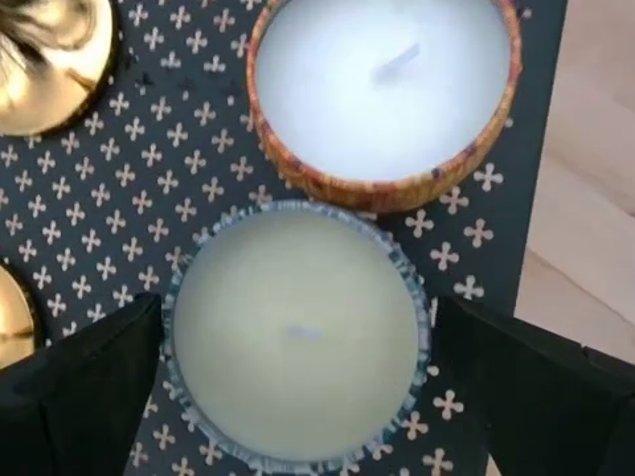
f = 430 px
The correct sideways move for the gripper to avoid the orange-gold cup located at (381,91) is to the left.
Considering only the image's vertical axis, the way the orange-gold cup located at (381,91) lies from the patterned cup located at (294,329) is up.
